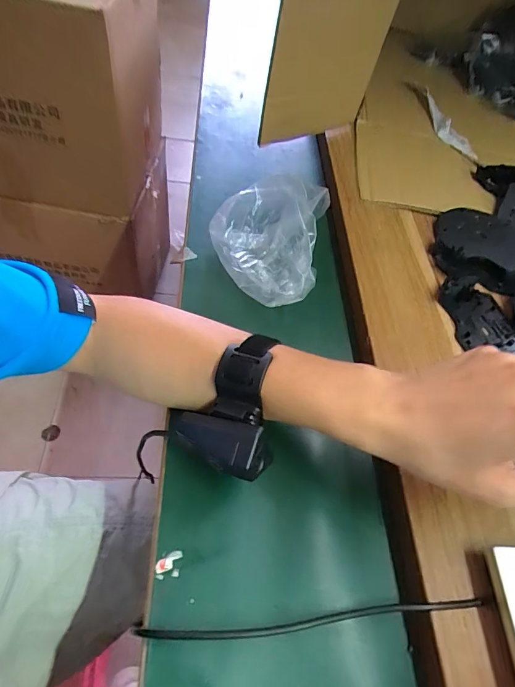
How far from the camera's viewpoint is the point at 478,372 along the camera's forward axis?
23.8 cm

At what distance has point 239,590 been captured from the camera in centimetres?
28.4

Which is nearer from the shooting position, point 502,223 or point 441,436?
point 441,436

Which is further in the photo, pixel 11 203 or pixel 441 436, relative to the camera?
pixel 11 203

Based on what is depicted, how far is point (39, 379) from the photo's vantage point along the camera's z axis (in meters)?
1.08

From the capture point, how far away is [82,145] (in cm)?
82.3

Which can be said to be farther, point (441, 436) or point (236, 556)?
point (236, 556)

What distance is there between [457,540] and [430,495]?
3.5 centimetres

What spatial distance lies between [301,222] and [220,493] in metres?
0.26

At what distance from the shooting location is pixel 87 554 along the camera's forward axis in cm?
39.5

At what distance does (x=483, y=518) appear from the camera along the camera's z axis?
305mm

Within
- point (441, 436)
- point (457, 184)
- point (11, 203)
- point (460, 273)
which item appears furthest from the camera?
point (11, 203)

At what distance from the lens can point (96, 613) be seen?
1.384 feet

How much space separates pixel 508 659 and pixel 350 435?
164mm

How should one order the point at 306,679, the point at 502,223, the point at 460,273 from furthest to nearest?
the point at 502,223, the point at 460,273, the point at 306,679

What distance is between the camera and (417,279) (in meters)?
0.44

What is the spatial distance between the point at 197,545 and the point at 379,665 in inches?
5.61

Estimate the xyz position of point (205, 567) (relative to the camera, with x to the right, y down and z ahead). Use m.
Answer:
(-0.037, 0.158, 0.287)

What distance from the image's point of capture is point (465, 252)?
453 mm

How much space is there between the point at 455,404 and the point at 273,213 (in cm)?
26.4

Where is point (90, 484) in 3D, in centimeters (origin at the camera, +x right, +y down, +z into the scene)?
(-18.6, 15.6, 45.2)

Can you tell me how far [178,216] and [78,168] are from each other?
0.66 metres

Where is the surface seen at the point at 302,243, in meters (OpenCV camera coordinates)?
(0.046, -0.101, 0.413)
